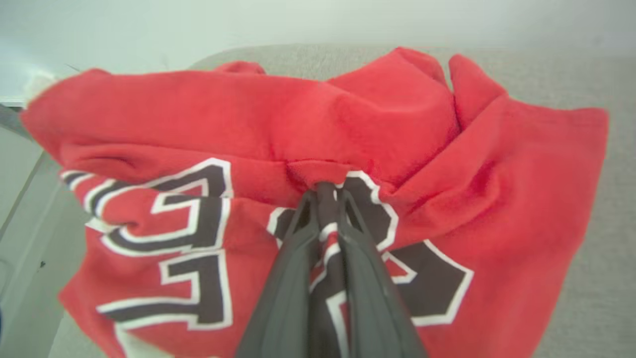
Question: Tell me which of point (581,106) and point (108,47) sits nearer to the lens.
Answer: Point (581,106)

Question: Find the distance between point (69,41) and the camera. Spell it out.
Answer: Sixteen inches

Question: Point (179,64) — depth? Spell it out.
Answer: Seventeen inches

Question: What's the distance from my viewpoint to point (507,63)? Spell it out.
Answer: Seven inches

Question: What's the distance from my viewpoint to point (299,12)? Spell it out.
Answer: Thirteen inches

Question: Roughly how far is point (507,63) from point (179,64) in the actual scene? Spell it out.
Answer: Twenty inches

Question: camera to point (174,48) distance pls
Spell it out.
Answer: Sixteen inches

